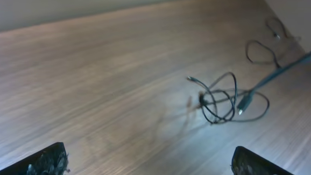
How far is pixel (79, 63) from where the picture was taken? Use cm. around 40 centimeters
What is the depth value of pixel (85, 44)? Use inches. around 17 inches
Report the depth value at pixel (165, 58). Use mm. around 491 millimeters
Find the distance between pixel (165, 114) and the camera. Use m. around 0.43 meters
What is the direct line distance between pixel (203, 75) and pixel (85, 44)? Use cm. around 33 centimeters
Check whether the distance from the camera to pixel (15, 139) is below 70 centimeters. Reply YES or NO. YES
